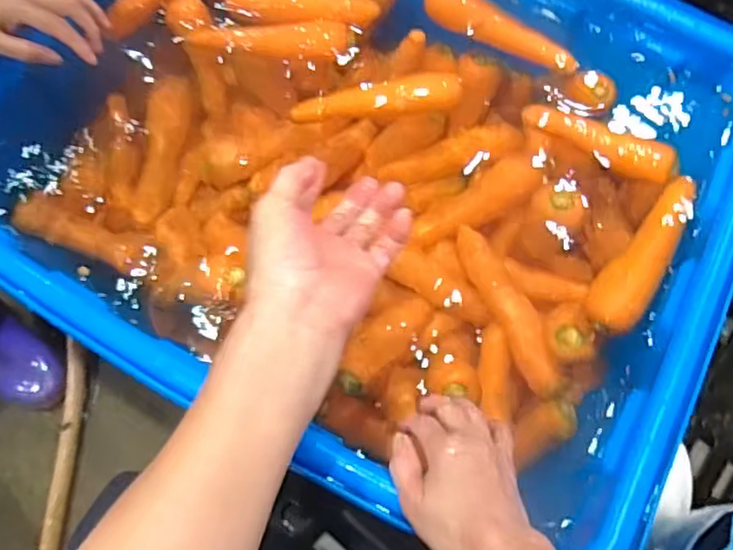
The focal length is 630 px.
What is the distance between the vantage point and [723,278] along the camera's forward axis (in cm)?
48.8

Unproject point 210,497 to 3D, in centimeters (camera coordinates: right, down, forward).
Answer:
(-6.9, 9.8, 29.4)

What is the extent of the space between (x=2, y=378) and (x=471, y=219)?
1.881 feet

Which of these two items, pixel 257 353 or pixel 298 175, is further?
pixel 298 175

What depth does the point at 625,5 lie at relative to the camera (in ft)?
1.91

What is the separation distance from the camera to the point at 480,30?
0.64 meters

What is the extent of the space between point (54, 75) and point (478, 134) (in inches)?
17.57

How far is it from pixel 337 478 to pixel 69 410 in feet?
1.60

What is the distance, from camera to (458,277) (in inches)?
26.32

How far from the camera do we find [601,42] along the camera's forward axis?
2.003ft

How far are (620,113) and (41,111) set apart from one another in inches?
23.57

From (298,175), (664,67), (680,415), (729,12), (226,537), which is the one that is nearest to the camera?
(226,537)

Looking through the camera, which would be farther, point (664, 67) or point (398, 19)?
point (398, 19)

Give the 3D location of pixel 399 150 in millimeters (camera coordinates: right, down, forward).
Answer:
(37, -139, 681)

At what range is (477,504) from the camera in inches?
16.04

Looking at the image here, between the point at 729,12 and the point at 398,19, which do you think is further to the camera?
the point at 729,12

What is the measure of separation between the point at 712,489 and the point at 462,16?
662 millimetres

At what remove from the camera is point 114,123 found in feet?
2.17

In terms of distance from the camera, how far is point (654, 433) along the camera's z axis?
1.495 feet

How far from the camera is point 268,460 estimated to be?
309mm

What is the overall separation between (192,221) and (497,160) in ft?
1.11

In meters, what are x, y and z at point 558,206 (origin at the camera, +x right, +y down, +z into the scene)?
(0.185, -0.068, 0.592)

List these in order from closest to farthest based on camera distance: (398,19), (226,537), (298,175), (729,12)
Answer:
(226,537), (298,175), (398,19), (729,12)
